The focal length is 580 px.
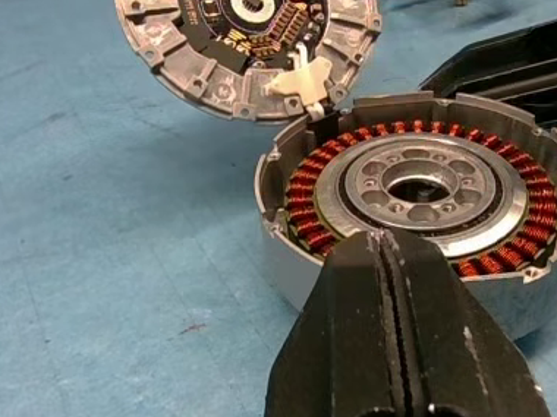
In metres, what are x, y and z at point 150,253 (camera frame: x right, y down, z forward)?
(-0.042, 0.015, 0.197)

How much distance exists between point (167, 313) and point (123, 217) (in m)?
0.049

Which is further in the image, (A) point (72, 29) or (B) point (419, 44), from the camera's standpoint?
(A) point (72, 29)

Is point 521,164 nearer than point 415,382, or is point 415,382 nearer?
point 415,382

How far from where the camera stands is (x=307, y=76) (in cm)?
19.3

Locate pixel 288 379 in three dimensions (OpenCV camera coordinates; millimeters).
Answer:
(1, 20, 69)

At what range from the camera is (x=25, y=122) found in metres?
0.261

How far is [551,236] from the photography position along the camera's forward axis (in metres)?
0.146

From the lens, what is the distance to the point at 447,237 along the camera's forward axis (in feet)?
0.493

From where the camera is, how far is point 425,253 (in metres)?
0.084

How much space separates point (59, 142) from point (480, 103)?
0.170 meters

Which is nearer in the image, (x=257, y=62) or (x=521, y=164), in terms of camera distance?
(x=521, y=164)

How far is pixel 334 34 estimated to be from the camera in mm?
202

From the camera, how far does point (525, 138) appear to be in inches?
6.88

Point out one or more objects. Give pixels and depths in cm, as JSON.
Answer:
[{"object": "housing", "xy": [427, 199], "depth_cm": 17.1}]

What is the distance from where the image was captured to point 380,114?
19.7 cm

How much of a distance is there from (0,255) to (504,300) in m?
0.163
